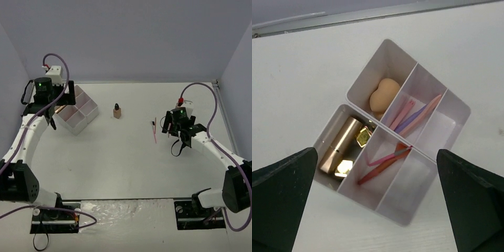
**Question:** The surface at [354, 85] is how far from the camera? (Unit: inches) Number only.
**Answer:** 9.6

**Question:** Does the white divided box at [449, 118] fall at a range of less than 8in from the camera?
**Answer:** Nope.

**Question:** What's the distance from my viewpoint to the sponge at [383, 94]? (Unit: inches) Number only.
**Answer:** 11.8

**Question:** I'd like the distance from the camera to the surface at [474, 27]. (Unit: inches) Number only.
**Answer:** 15.3

